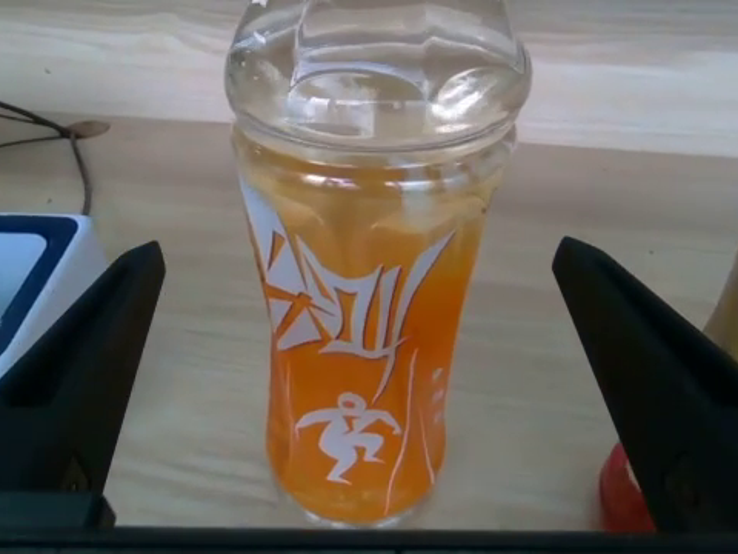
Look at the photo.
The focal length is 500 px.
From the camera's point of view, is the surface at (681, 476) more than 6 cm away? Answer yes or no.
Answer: Yes
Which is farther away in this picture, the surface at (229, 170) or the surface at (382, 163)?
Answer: surface at (229, 170)
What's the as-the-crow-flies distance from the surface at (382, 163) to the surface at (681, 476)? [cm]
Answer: 7.2
